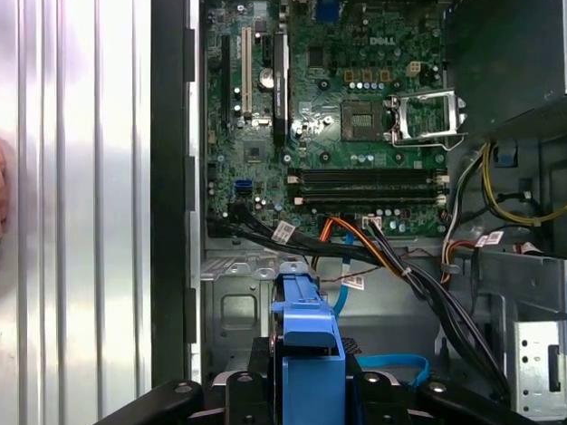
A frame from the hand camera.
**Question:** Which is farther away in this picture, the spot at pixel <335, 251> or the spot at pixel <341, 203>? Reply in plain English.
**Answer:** The spot at pixel <341, 203>, it's more distant.

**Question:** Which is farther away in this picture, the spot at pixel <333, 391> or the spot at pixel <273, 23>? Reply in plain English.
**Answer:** The spot at pixel <273, 23>, it's more distant.

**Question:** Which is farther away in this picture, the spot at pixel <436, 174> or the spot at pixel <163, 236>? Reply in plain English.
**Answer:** The spot at pixel <436, 174>, it's more distant.

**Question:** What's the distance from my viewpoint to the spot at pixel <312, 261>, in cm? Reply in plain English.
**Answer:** 31.4 cm or so.

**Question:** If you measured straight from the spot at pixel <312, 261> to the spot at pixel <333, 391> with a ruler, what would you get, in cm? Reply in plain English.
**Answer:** The distance is about 19.1 cm.

